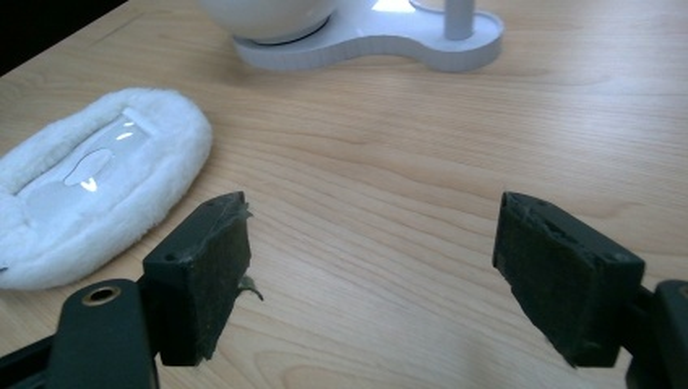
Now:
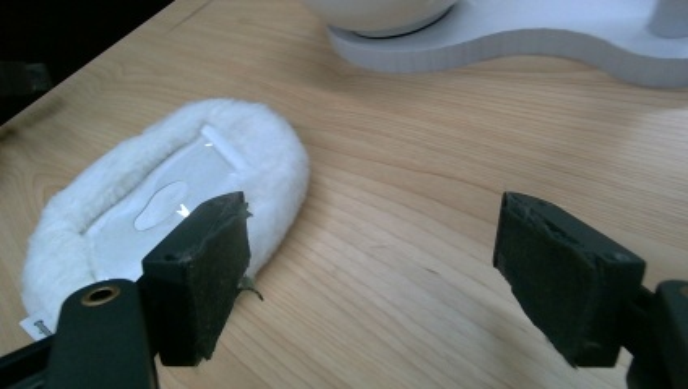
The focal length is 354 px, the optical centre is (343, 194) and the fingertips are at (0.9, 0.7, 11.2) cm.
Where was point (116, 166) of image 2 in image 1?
[45, 140]
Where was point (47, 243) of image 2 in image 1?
out of view
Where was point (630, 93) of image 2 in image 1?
[437, 76]
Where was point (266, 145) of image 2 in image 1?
[176, 117]
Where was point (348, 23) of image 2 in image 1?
[249, 33]
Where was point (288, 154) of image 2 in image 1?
[193, 123]
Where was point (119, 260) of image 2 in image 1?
[49, 208]
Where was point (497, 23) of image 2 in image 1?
[353, 32]
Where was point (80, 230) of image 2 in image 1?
[12, 192]
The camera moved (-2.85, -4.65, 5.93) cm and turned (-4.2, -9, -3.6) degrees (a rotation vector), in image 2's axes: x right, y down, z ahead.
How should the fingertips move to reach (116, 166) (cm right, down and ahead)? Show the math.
Match in image 1: (45, 140)
Lens distortion: small
With the camera's turn undone = (45, 140) rotated by (4.2, 9, 3.6) degrees = (130, 105)
Shift in y = 105 - 166 = -61 px
Pixels from centre = 105 - 194 = -89 px
Depth = (focal length * move down - pixels from centre * move ahead) / shift = (354 * (-4.65) - (-89) * 5.93) / (-61) = (-1646.1 - (-527.77)) / (-61) = -1118.33 / (-61) = 18.3 cm
Right of the camera = (x - centre x) * depth / focal length = (116 - 343) * 18.3 / 354 = -11.7 cm
Down from the camera = (y - centre y) * depth / focal length = (166 - 194) * 18.3 / 354 = -1.4 cm
Offset = (right, down, depth) - fingertips = (-11.7, -1.4, 18.3) - (0.9, 0.7, 11.2) = (-12.6, -2.1, 7.1) cm
Would closing now pinch that exact spot? no
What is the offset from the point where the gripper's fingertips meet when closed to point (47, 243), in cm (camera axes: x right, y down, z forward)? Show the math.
Match in image 1: out of view, so can't triangulate
Depth: about 16.7 cm
Right of the camera: about -14.1 cm
Down from the camera: about 2.4 cm
Offset = (right, down, depth) - fingertips = (-14.1, 2.4, 16.7) - (0.9, 0.7, 11.2) = (-15.0, 1.7, 5.5) cm
Would closing now pinch that exact spot? no
